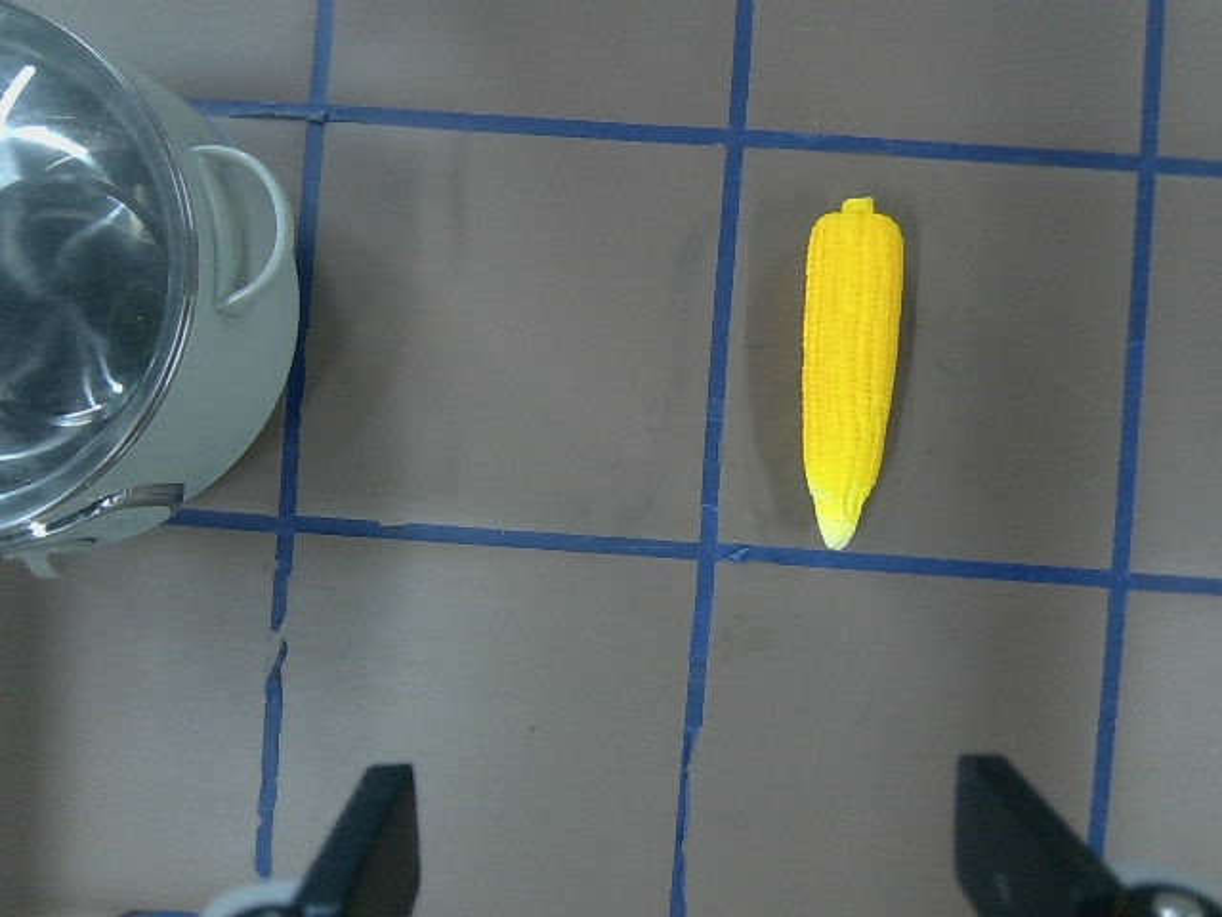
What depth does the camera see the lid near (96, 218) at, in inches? The lid near (96, 218) sits about 18.7 in away.
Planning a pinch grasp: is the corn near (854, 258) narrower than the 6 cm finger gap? yes
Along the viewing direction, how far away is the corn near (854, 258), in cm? I'd say 46.6 cm.
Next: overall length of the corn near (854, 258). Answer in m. It's about 0.190 m long.
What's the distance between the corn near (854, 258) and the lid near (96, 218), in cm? Approximately 40.5 cm.
